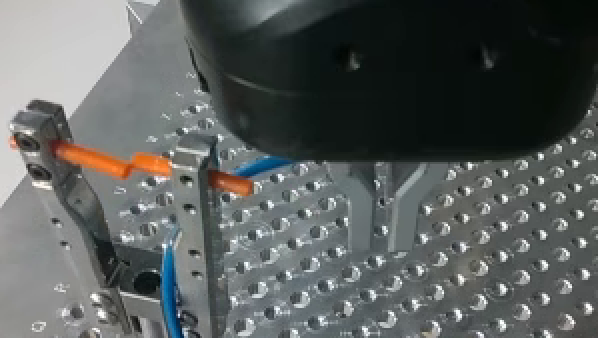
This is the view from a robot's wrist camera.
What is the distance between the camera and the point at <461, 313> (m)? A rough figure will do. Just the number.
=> 0.27
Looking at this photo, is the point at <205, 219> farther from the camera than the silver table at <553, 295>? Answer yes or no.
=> No.
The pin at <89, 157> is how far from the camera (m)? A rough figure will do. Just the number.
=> 0.10
